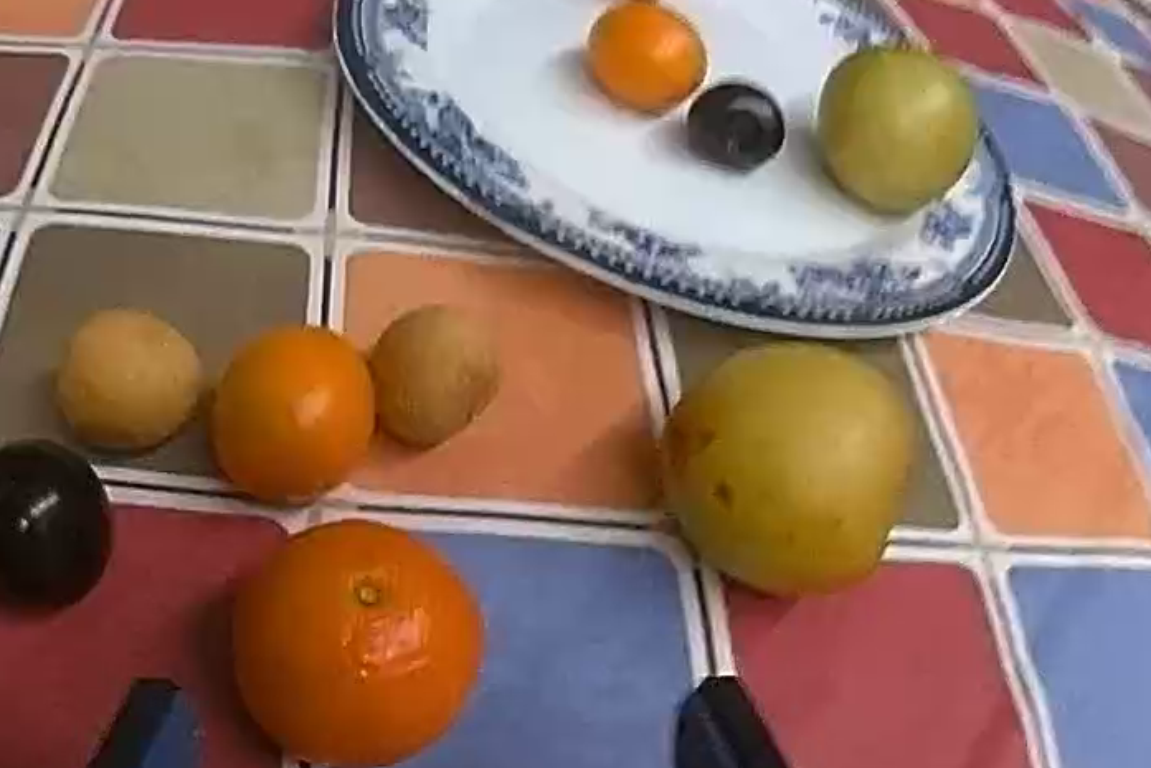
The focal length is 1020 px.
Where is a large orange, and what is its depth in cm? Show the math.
Pixel: (355, 643)
Edge pixels: (262, 734), (445, 560)
Span in the image = sqrt((445 - 262)^2 + (734 - 560)^2) = 253 px
Physical span ≈ 4.0 cm
Depth = focal length * physical span / span in the image = 1020 * 4.0 / 253 = 16.1 cm
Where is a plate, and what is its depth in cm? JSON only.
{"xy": [471, 114], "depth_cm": 26.8}
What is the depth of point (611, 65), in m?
0.280
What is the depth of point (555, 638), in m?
0.188
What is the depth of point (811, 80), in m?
0.321
